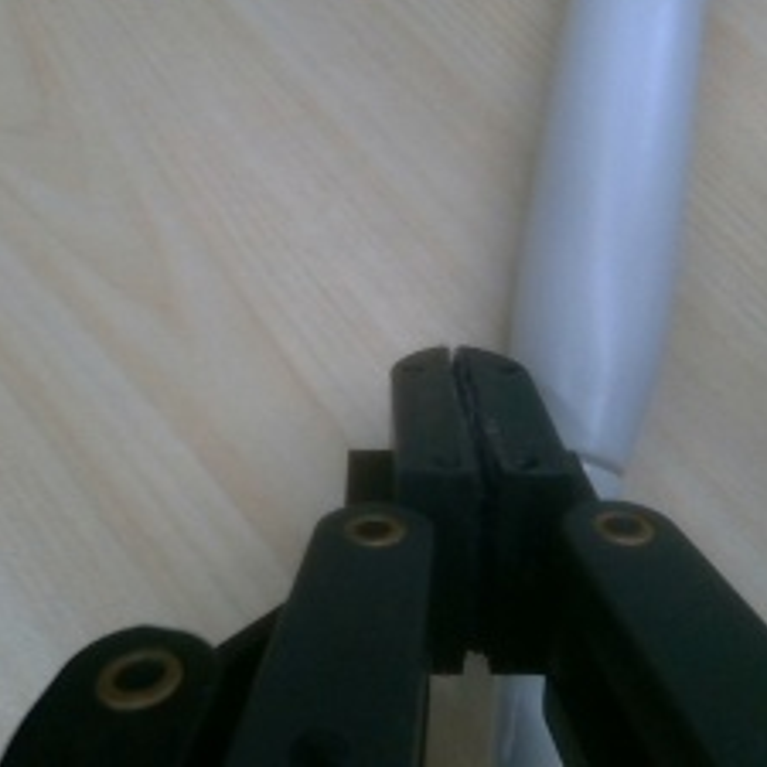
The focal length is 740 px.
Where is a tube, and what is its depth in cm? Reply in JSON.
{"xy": [608, 189], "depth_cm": 12.8}
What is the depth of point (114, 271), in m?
0.13
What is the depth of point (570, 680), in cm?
6.7
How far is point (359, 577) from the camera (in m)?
0.06
